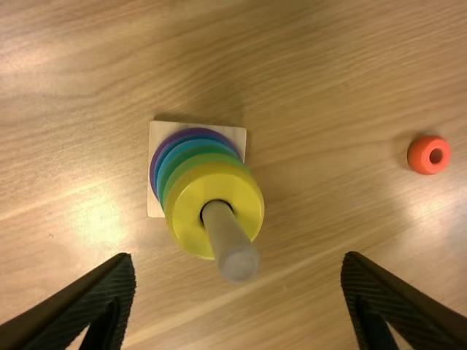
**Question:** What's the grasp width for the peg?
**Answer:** Around 14 mm.

